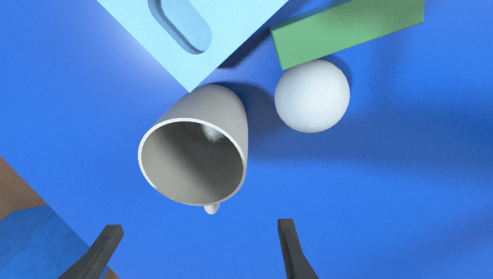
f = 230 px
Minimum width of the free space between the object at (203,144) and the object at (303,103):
31 millimeters
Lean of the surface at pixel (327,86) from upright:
54 deg
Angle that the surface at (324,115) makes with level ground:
12 deg
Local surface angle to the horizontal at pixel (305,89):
36 deg
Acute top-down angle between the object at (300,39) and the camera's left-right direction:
20 deg
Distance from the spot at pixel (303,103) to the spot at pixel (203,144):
135 millimeters
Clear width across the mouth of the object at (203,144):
80 millimeters
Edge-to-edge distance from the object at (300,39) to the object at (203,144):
53 millimeters
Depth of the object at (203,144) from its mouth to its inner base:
93 millimeters
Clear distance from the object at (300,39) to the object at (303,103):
5 millimeters
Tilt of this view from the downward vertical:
30 deg
